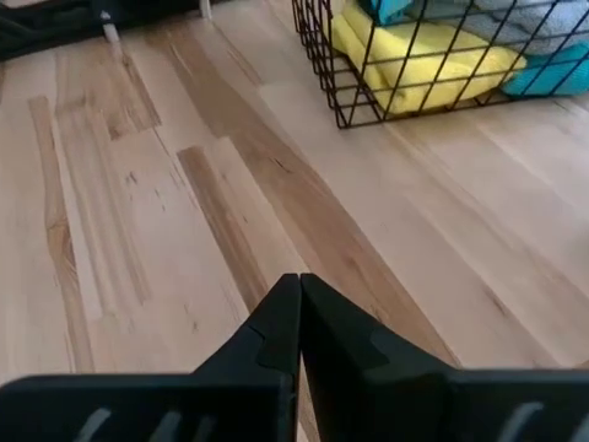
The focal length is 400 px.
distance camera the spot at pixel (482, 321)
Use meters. 0.228m
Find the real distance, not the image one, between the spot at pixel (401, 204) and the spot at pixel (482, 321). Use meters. 0.089m
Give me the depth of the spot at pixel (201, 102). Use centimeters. 34.8cm
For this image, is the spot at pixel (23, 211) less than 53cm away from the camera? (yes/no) Yes
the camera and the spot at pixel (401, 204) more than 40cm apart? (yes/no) No
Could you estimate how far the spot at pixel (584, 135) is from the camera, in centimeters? 32.1cm
